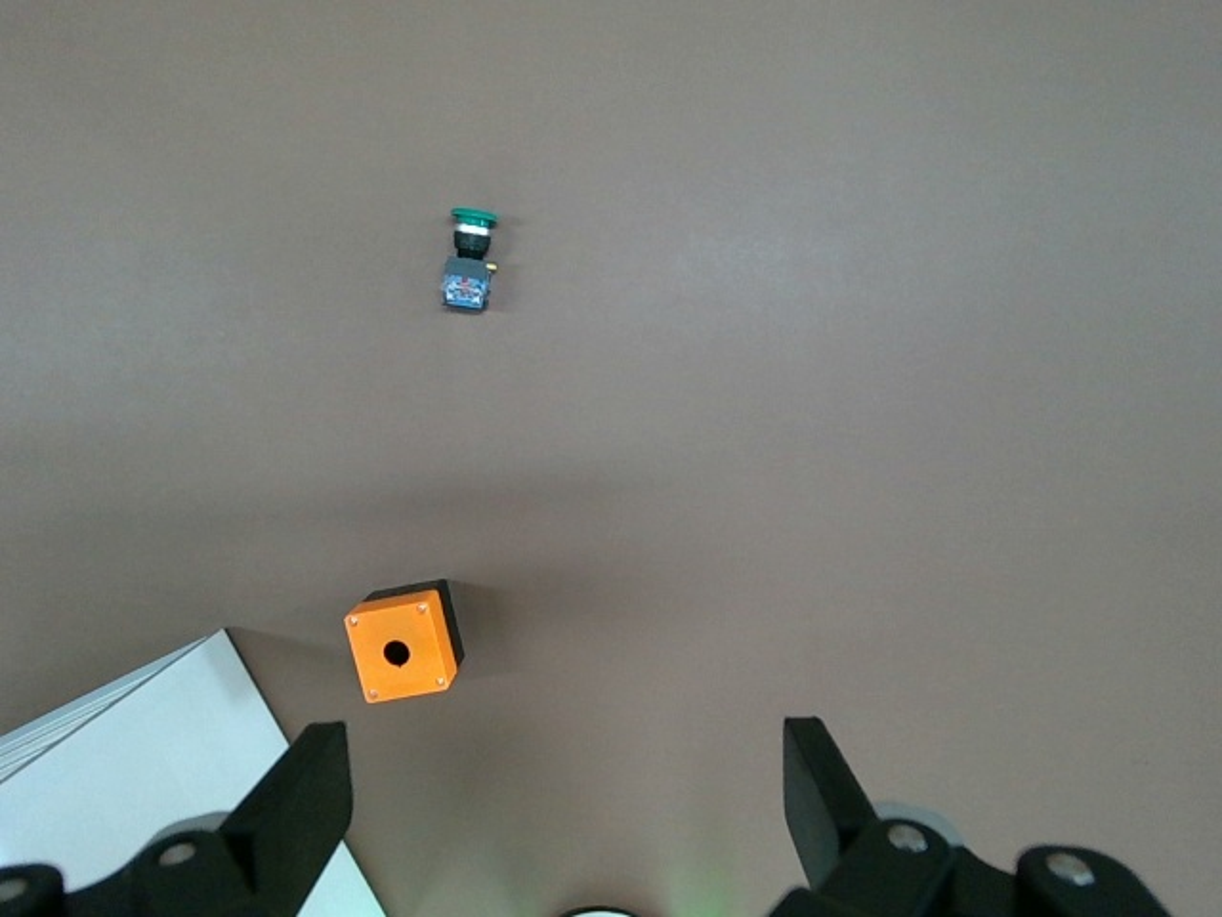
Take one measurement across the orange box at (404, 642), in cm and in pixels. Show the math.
Real size ≈ 8.9 cm
Opposite edges: (392, 590), (416, 694)
Apparent size = √((416 − 392)² + (694 − 590)²) = 107 px
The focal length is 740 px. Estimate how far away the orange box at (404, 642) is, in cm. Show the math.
Distance from the camera = focal length × real size / apparent size = 740 × 8.9 / 107 = 61.6 cm
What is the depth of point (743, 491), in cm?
64.1
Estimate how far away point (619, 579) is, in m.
0.66
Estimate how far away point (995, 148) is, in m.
0.59
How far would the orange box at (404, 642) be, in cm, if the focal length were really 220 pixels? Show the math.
Distance from the camera = focal length × real size / apparent size = 220 × 8.9 / 107 = 18.3 cm
